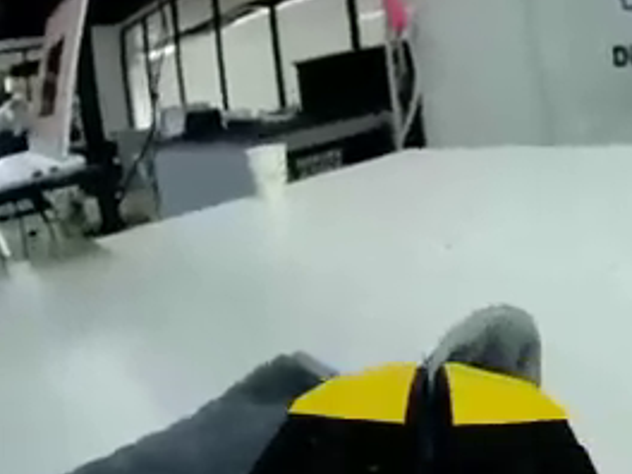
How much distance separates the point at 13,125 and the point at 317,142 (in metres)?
2.934

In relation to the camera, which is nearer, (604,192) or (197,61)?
(604,192)

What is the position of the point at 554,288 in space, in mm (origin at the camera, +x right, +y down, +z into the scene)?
(178, 45, 355)

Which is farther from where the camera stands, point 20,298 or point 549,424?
point 20,298

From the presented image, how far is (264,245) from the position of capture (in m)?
0.611

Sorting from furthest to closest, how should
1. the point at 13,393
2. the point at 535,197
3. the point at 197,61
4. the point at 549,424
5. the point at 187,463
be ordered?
1. the point at 197,61
2. the point at 535,197
3. the point at 13,393
4. the point at 187,463
5. the point at 549,424

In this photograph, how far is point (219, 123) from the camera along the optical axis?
308.9 cm

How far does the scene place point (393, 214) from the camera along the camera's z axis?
66.2 cm

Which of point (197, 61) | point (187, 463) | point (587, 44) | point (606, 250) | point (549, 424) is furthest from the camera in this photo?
point (197, 61)

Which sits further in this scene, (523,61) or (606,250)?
(523,61)

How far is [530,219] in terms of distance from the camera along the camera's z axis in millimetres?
533

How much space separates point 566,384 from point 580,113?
8.494 ft

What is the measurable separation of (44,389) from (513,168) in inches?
29.97

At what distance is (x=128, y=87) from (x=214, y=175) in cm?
369.4

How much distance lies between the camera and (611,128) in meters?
2.296

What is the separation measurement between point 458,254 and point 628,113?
2.352 meters

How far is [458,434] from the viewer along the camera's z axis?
3.18 inches

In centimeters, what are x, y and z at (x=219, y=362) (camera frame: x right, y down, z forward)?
(-7.0, 8.9, 34.7)

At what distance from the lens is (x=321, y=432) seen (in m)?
0.086

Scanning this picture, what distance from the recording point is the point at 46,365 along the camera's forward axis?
14.14 inches

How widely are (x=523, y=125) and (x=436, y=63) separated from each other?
0.608 m

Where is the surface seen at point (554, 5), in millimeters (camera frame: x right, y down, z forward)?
(1247, -1207, 2265)

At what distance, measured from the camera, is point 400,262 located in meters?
0.485
